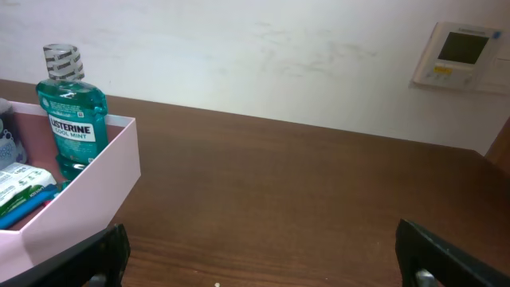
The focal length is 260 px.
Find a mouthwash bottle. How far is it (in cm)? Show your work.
Pixel: (71, 112)
Edge pixels: (47, 116), (106, 98)
Size in the image = √((106 − 47)² + (116 − 98)²) = 62 px
True size ≈ 6.9 cm
Distance from the camera = focal length × true size ÷ size in the image = 260 × 6.9 ÷ 62 = 28.9 cm
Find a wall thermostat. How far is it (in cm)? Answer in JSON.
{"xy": [461, 54], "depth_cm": 52.1}
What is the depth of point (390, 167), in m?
0.507
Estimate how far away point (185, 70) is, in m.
0.587
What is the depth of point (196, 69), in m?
0.584
